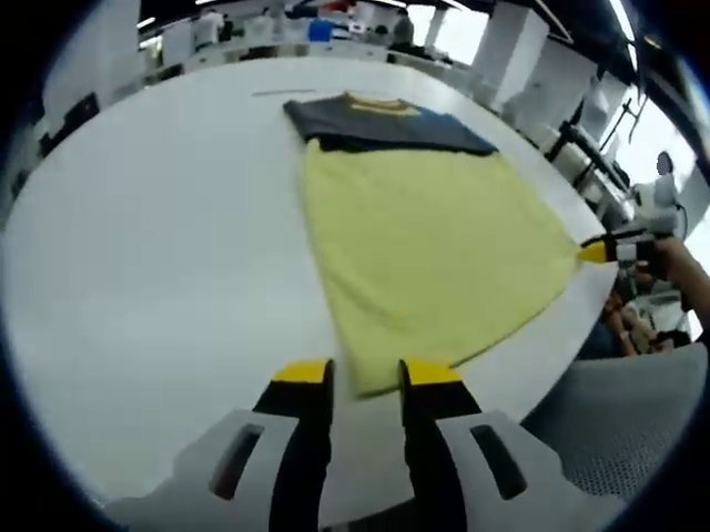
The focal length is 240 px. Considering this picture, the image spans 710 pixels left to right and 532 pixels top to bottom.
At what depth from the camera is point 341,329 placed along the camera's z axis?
5.20 inches

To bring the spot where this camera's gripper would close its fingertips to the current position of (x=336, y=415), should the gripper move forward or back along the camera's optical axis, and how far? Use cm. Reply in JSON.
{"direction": "back", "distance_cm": 2.1}

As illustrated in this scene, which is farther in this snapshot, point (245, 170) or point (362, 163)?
point (362, 163)

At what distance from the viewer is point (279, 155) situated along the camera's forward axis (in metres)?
0.218

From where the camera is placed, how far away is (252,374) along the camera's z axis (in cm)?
10.7

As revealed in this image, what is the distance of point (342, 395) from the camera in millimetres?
111

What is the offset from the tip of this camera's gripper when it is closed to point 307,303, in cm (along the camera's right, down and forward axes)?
(-3.1, -2.5, 1.3)

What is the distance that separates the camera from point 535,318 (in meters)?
0.163

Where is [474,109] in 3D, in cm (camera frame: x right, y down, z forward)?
(34.5, -47.5, 56.9)

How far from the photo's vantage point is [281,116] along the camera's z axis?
0.911 feet

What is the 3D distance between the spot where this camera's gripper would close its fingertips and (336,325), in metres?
0.021

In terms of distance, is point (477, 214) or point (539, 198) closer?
point (477, 214)

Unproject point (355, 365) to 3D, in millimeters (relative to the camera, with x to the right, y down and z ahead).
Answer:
(-5, 58, 122)

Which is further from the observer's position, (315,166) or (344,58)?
(344,58)

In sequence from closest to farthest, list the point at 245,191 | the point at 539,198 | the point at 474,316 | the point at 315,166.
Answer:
the point at 474,316 < the point at 245,191 < the point at 315,166 < the point at 539,198

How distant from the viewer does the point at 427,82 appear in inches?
26.35

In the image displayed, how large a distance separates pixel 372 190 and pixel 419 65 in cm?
292.7

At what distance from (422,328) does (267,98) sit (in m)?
0.434

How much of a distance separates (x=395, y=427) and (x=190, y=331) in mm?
131

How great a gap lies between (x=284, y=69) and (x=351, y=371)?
2.462ft

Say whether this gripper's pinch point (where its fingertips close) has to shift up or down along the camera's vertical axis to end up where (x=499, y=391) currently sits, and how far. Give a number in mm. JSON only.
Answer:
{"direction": "down", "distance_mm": 39}

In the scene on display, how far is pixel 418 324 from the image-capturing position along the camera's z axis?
14.3 cm

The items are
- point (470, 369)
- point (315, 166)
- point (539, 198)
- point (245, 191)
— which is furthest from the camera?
point (539, 198)

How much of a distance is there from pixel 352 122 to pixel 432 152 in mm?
114

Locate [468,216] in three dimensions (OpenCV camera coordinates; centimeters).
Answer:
(10.4, -4.4, 21.6)

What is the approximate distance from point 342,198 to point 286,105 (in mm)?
231

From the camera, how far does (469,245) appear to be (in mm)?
193
